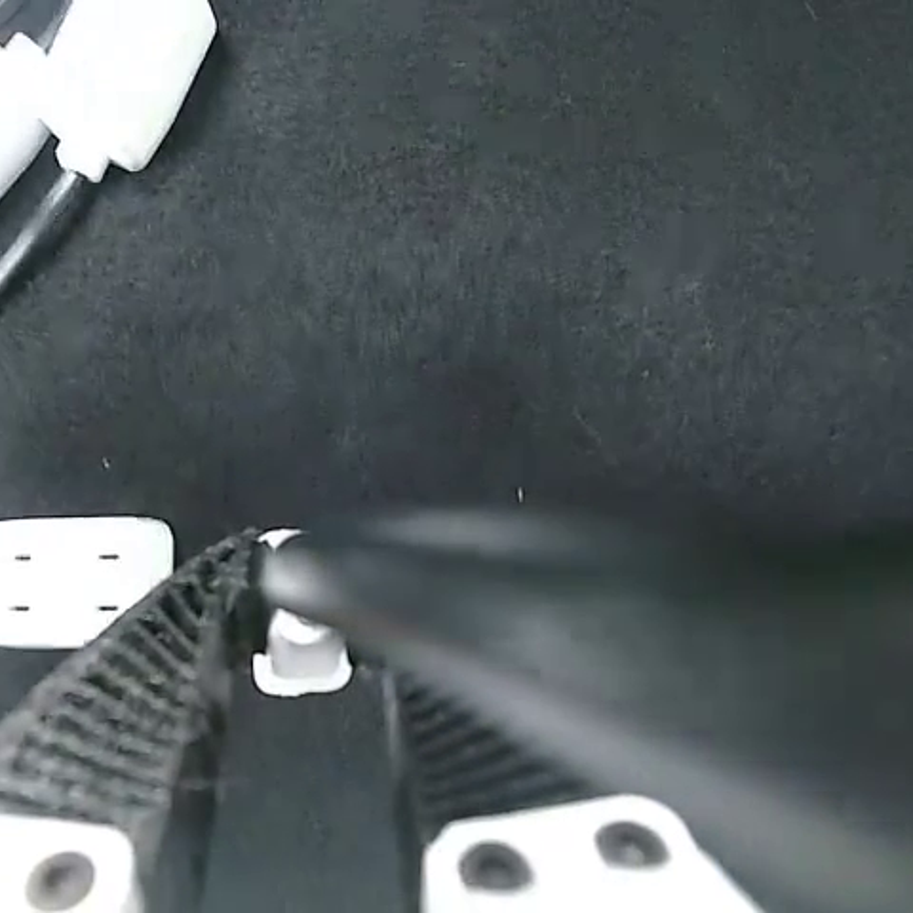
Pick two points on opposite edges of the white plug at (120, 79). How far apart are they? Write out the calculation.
True size ~ 4.7 cm
Endpoints: (39, 109), (207, 48)
Size in pixels = sqrt((207 - 39)**2 + (109 - 48)**2) = 179 px
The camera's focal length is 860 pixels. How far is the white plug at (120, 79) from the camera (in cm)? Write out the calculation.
Depth = focal length * true size / size in pixels = 860 * 4.7 / 179 = 22.6 cm
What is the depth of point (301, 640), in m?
0.120
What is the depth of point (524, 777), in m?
0.085
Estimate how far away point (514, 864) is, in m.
0.076
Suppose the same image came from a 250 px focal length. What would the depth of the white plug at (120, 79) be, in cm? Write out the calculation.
Depth = focal length * true size / size in pixels = 250 * 4.7 / 179 = 6.6 cm
